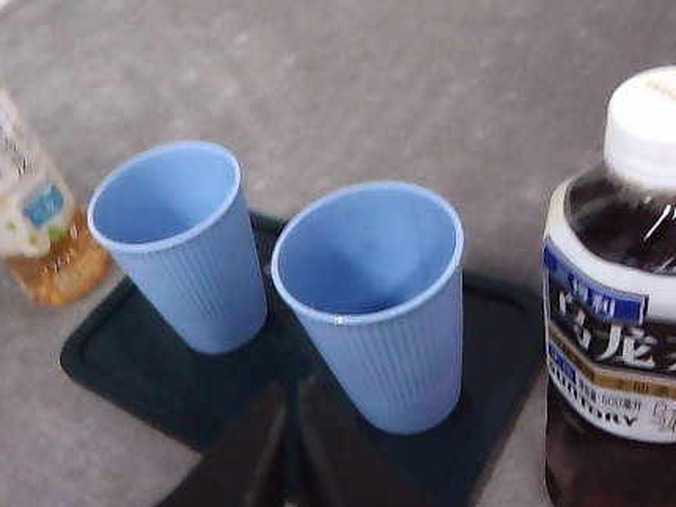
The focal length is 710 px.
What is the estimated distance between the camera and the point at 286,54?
637 mm

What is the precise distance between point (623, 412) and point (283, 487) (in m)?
0.155

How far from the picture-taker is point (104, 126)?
62.3 cm

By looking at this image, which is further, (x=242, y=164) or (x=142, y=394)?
(x=242, y=164)

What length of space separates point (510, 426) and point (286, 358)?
12.4 cm

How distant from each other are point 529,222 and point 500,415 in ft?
0.444

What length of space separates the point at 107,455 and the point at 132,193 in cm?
14.5

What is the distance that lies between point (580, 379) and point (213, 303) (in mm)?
202

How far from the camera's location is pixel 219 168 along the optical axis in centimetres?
37.8

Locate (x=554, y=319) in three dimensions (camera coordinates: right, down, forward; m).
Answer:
(0.068, 0.021, 0.230)

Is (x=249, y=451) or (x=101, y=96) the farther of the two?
(x=101, y=96)

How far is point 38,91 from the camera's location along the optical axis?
2.288ft

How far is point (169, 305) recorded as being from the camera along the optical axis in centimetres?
37.3

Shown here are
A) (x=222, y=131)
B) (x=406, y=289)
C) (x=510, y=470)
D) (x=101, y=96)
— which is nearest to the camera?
(x=510, y=470)

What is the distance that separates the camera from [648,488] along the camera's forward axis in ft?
0.875

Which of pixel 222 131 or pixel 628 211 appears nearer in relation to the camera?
pixel 628 211

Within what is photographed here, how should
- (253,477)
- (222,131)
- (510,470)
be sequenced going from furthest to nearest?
(222,131) → (510,470) → (253,477)

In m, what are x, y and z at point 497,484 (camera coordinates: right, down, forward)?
(0.072, 0.105, 0.332)

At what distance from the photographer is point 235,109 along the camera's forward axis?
1.947ft

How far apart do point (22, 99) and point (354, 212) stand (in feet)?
1.655

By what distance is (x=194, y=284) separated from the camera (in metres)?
0.359

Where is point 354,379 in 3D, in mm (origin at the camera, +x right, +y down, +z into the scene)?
(7, 56, 316)

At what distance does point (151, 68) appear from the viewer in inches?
26.66
